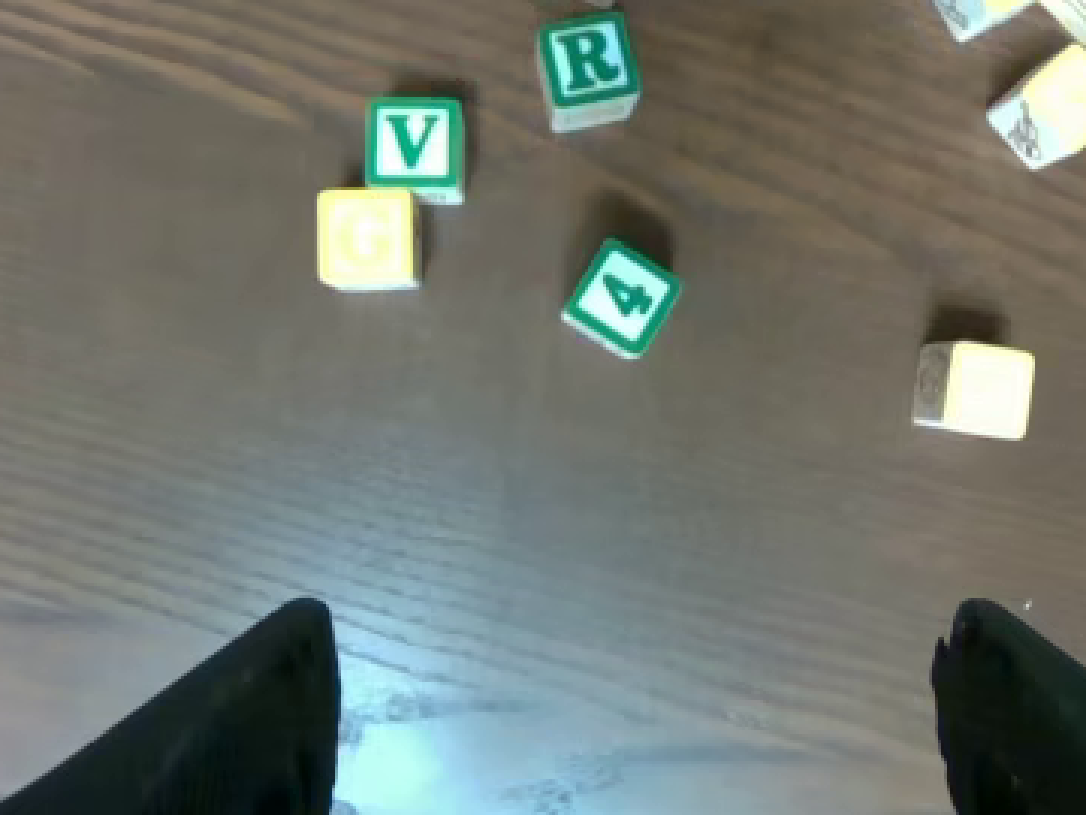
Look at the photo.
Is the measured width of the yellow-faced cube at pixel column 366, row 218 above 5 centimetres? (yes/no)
No.
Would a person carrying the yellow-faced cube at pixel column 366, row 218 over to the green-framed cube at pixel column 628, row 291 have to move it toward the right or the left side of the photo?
right
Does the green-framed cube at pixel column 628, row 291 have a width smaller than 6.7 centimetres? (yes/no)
Yes.
